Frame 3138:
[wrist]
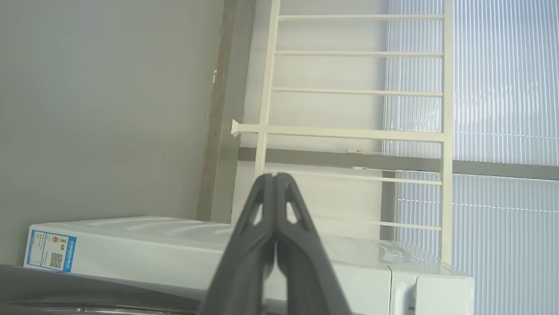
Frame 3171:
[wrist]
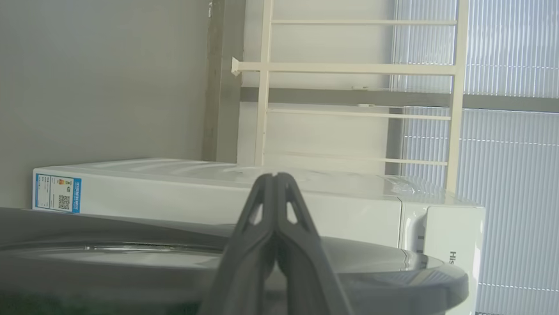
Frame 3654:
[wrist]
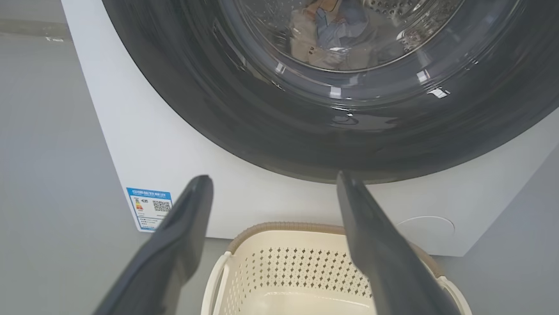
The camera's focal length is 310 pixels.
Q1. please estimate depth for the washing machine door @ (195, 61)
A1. Estimated at 29.9 cm.

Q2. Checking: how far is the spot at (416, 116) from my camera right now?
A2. About 34.8 cm from the camera.

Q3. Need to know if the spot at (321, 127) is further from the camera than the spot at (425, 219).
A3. nope

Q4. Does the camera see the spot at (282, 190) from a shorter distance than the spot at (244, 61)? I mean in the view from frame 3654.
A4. nope

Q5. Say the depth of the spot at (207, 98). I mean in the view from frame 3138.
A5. Around 109.7 cm.

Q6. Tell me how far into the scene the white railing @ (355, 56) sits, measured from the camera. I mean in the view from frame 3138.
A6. 111.2 cm, roughly.

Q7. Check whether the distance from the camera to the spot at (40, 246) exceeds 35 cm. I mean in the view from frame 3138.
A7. yep

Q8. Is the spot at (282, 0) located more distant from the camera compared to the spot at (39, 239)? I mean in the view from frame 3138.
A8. yep

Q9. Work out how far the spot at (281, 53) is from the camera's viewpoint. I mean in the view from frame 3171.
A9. Maybe 106.7 cm.

